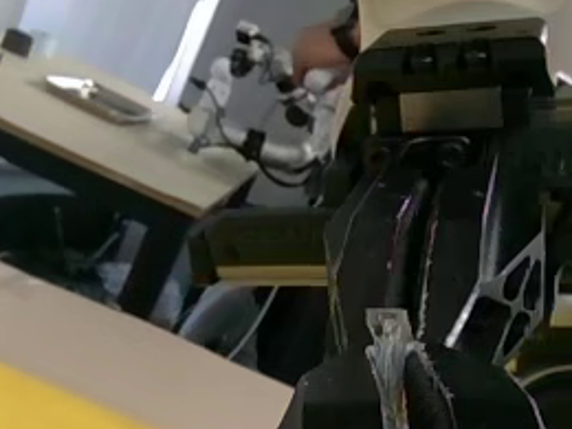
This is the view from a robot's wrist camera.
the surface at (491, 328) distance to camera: 14.7 centimetres
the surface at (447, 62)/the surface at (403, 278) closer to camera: The surface at (403, 278)
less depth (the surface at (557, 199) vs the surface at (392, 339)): The surface at (392, 339)
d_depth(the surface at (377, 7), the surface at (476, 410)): 11.4 centimetres
